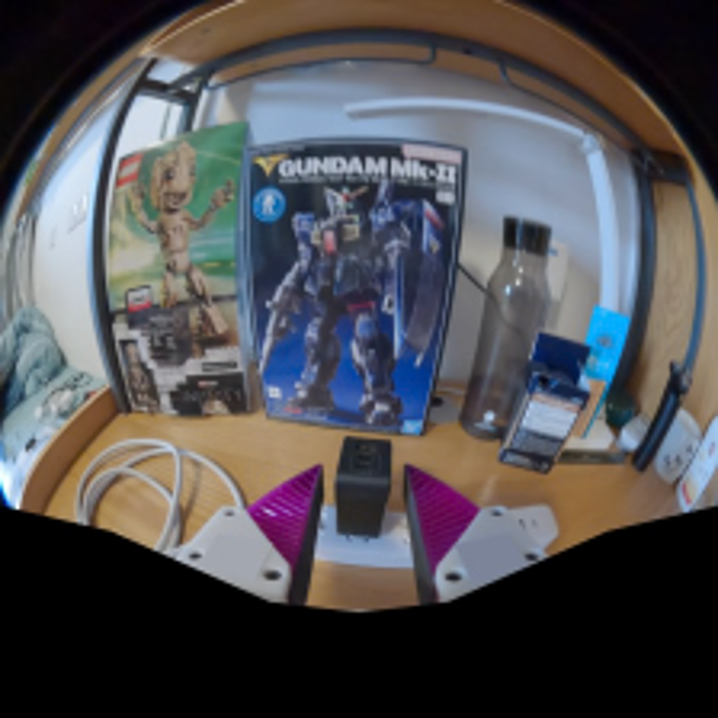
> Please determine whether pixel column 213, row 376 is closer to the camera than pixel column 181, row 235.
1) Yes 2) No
2) No
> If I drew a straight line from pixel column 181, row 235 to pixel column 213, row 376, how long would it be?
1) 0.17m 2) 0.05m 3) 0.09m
1) 0.17m
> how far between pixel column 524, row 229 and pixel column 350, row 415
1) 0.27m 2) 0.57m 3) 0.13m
1) 0.27m
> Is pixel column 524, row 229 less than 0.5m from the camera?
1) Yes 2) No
1) Yes
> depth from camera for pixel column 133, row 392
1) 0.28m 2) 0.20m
1) 0.28m
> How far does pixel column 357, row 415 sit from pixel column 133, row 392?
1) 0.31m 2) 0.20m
1) 0.31m
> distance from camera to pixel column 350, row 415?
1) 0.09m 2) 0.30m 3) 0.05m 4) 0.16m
2) 0.30m
